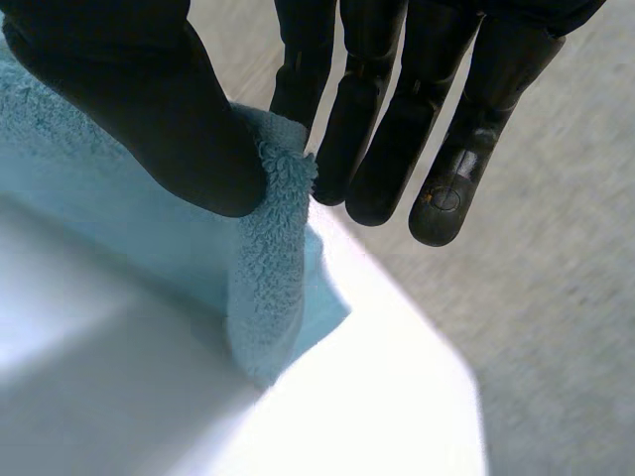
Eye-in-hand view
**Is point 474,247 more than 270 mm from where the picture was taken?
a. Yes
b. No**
a

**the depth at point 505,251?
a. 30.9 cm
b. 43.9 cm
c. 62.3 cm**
c

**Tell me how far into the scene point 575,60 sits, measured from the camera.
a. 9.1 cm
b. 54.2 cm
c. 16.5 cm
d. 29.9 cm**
b

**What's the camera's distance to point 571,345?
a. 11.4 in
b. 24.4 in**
b

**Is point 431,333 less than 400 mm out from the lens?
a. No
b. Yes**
a

